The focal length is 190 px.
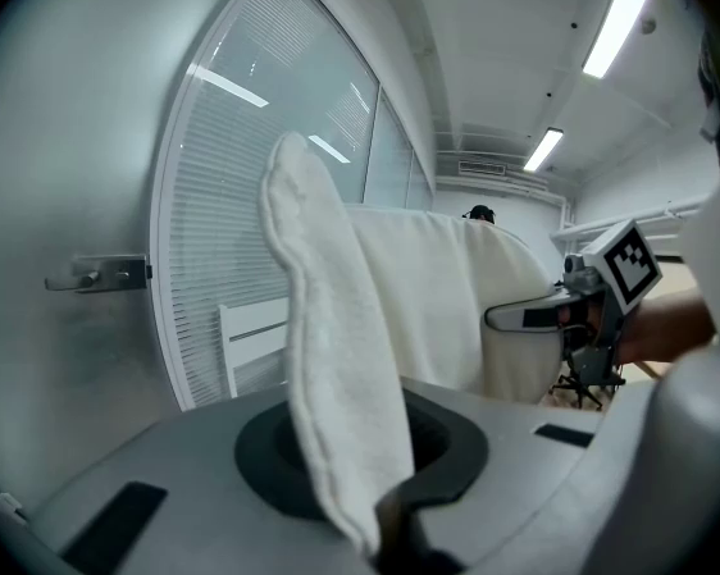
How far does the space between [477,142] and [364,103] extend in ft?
9.824

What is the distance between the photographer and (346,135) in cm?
96.9

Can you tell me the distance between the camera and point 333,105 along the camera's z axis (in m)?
0.802

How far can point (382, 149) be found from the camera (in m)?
1.389

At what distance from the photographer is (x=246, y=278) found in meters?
0.688

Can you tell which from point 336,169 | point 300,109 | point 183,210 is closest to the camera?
point 183,210

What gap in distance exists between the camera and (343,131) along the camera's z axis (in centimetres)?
93.8

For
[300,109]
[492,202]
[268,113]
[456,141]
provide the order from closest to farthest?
1. [268,113]
2. [300,109]
3. [456,141]
4. [492,202]

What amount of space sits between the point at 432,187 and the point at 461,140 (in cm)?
107.9

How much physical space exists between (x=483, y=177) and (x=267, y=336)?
4400mm

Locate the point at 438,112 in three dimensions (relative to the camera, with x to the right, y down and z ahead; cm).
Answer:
(124.7, -271.5, 222.6)

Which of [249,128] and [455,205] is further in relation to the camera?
[455,205]

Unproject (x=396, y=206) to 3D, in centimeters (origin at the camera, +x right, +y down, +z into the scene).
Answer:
(39.5, -86.5, 195.0)

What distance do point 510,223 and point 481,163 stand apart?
1390 mm

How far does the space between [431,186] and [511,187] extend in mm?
1691

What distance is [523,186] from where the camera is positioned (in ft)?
9.310

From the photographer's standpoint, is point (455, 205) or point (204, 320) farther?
point (455, 205)

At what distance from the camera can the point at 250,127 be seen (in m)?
0.509

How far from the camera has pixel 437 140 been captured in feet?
9.777

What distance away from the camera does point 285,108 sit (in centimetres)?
58.9

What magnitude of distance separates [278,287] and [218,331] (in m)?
0.321

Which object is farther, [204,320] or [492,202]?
[492,202]

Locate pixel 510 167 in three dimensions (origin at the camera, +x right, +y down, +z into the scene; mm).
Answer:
(2961, -2319, 2822)
